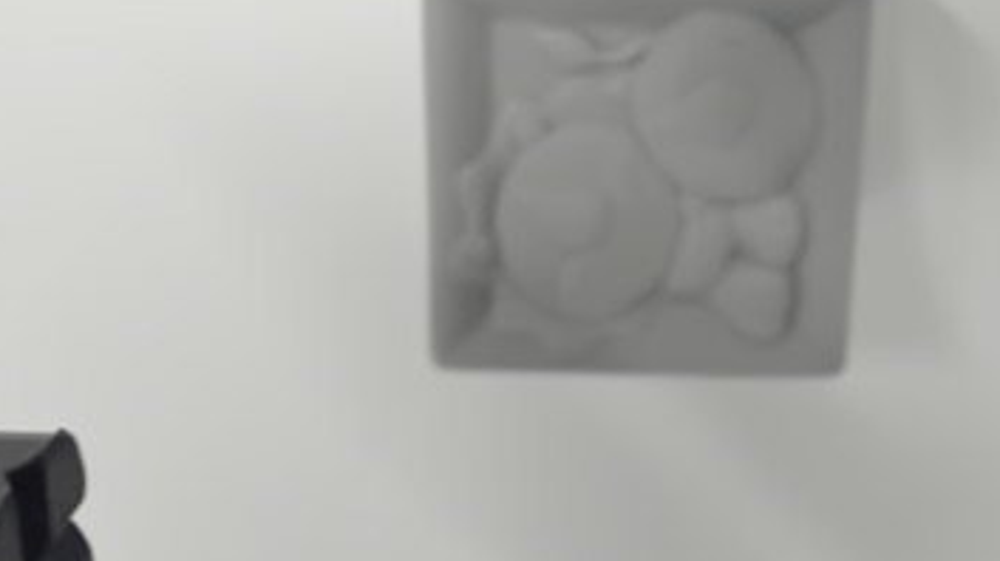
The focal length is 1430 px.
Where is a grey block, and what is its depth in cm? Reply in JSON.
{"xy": [647, 60], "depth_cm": 17.4}
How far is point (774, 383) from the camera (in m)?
0.242
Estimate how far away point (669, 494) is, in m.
0.247
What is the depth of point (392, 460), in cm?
24.5
